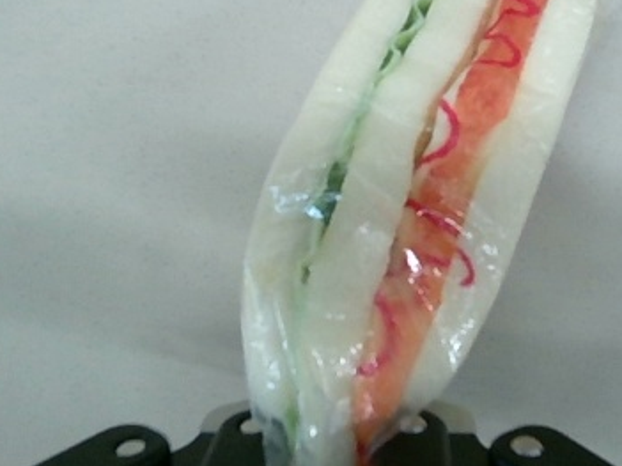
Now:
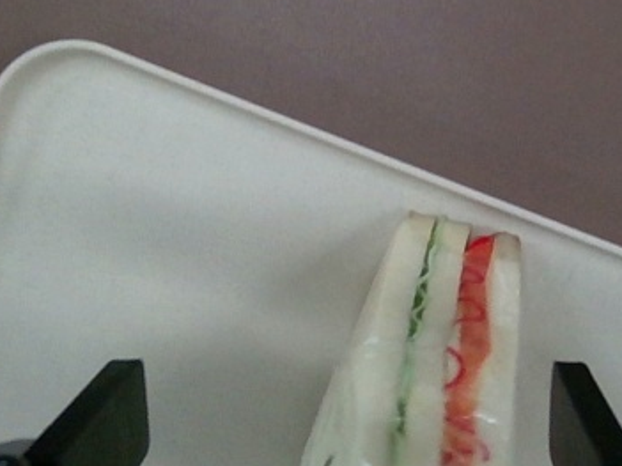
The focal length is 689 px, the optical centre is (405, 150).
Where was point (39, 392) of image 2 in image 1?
out of view
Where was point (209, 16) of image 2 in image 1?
out of view
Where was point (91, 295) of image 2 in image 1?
[23, 72]
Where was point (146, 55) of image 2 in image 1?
out of view
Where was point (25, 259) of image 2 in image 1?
out of view
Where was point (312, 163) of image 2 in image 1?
out of view
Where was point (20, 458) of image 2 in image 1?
on the gripper
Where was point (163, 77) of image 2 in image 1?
out of view
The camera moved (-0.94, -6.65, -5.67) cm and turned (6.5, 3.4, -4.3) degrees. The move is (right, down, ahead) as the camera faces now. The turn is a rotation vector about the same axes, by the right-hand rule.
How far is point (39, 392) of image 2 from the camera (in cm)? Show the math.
In image 1: out of view, so can't triangulate
Depth by eye ≈ 26.9 cm
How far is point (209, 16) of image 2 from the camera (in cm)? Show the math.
In image 1: out of view, so can't triangulate
Depth by eye ≈ 26.4 cm
